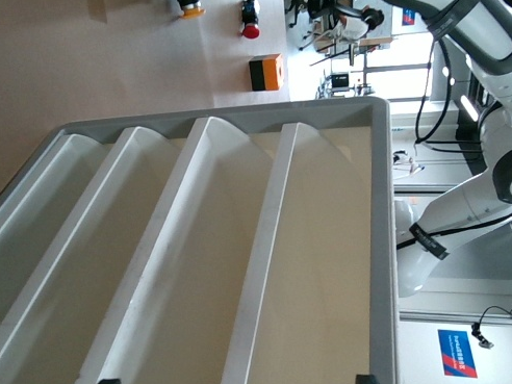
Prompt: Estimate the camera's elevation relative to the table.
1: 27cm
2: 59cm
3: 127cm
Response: 1

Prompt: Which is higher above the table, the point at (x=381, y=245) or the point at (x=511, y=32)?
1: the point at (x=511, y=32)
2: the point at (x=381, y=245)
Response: 1

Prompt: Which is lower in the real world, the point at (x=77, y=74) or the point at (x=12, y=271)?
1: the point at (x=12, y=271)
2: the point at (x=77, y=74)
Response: 2

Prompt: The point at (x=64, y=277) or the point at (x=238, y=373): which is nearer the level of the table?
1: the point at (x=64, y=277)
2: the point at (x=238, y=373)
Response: 1

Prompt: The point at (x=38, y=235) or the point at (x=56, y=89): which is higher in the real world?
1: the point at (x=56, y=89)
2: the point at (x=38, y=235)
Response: 2

